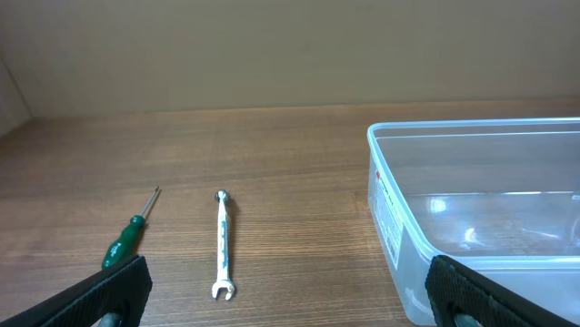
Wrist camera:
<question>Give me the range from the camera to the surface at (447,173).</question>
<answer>35.0 cm</answer>
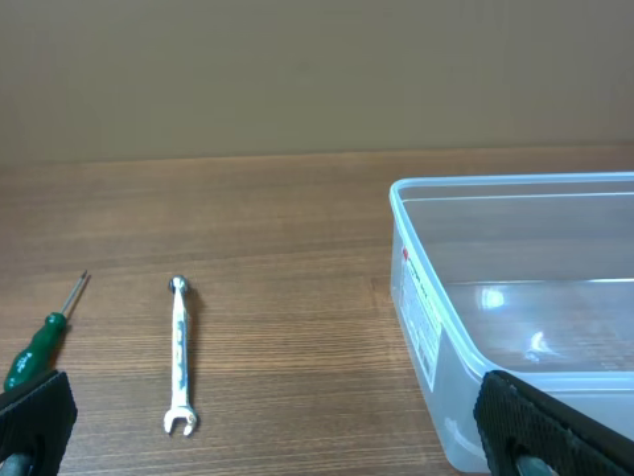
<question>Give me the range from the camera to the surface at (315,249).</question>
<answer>42.2 cm</answer>
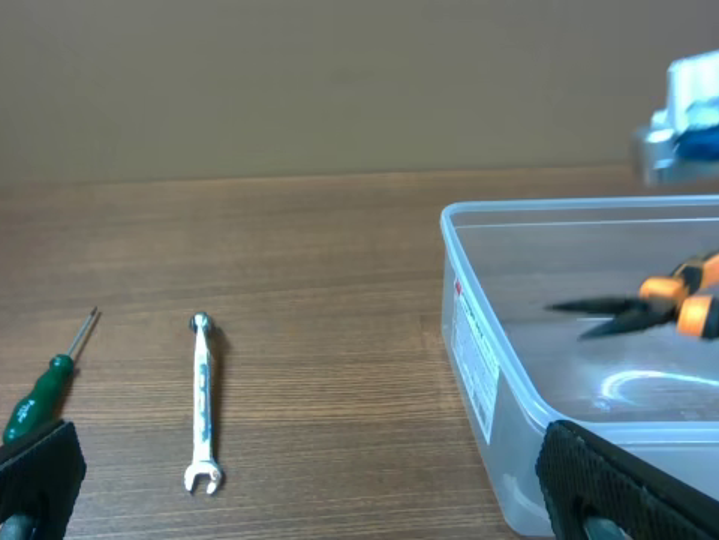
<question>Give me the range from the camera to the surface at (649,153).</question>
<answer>23.0 cm</answer>
